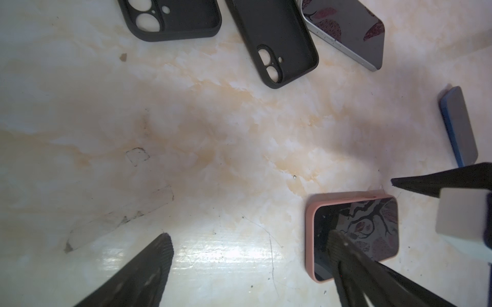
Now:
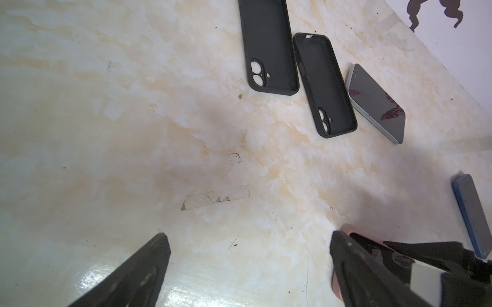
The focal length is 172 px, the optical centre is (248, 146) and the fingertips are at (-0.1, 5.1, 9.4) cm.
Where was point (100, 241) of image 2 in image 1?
out of view
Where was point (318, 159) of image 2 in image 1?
[269, 120]
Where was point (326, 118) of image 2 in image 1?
[274, 59]
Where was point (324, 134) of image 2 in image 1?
[272, 84]
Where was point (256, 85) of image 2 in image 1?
[147, 31]
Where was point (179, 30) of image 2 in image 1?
out of view
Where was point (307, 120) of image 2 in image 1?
[246, 69]
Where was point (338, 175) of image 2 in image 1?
[299, 132]
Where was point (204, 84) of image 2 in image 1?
[47, 51]
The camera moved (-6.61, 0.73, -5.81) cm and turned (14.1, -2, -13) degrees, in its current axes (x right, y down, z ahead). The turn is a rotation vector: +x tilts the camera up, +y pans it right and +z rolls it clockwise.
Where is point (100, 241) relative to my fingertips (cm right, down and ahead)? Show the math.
Match in image 1: out of view, so can't triangulate
Depth by eye ≈ 13.2 cm
Right of the camera ≈ -11.4 cm
Down from the camera ≈ 6.9 cm
Offset = (right, down, depth) − fingertips = (-11.4, 6.9, 13.2) − (-0.1, 5.1, 9.4) = (-11.3, 1.8, 3.8) cm
If I closed now, would that point be between the fingertips? no
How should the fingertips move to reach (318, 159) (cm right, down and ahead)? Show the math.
Match in image 1: (269, 120)
Lens distortion: small
With the camera's turn undone = (269, 120) rotated by (-14.1, 2, 13) degrees = (276, 168)
Parallax in x = 276 − 318 = -42 px
Pixels from centre = 276 − 248 = 28 px
Depth = (focal length × move right − pixels from centre × move ahead) ÷ parallax = (172 × (-6.61) − 28 × (-5.81)) ÷ (-42) = (-1136.92 − (-162.68)) ÷ (-42) = -974.24 ÷ (-42) = 23.2 cm
Right of the camera ≈ 9.4 cm
Down from the camera ≈ 1.6 cm
Offset = (right, down, depth) − fingertips = (9.4, 1.6, 23.2) − (-0.1, 5.1, 9.4) = (9.5, -3.5, 13.8) cm
If I closed now, would that point be between the fingertips? no
